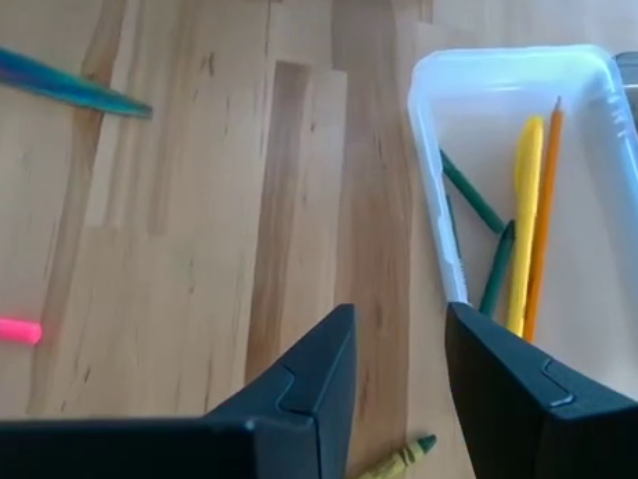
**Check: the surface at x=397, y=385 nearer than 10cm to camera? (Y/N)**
N

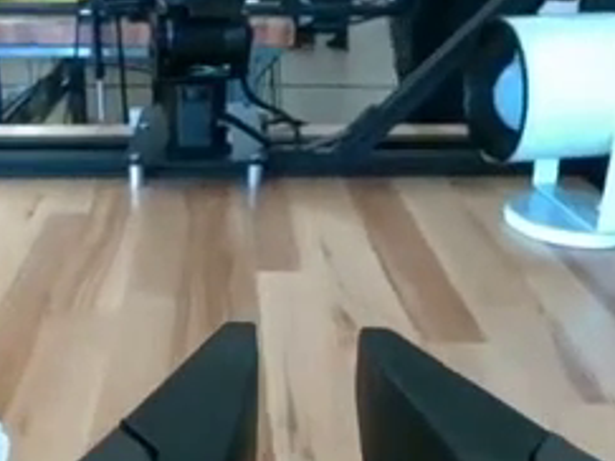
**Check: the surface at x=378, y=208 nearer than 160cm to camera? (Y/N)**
Y

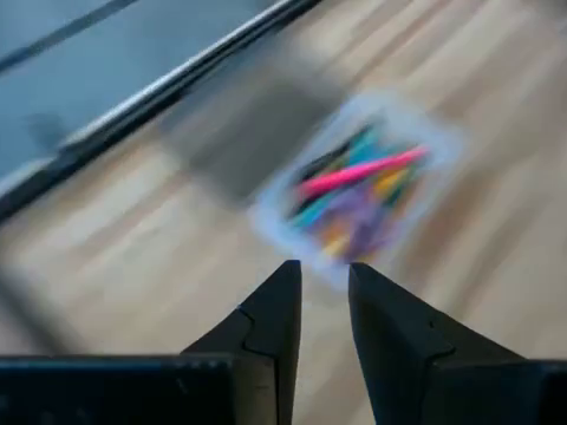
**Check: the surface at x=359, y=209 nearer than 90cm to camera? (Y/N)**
Y

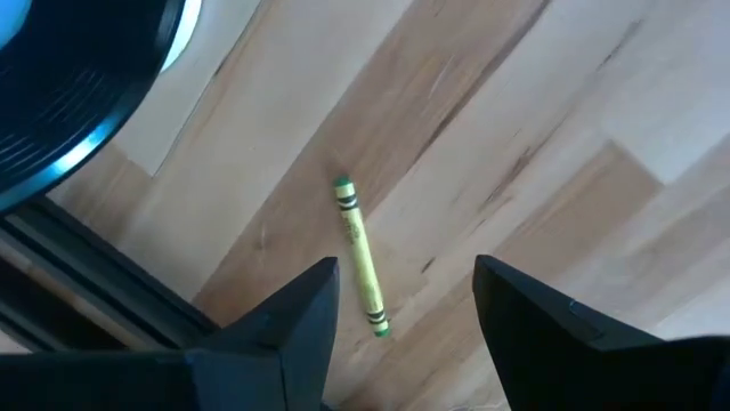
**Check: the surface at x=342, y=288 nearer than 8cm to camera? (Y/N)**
N

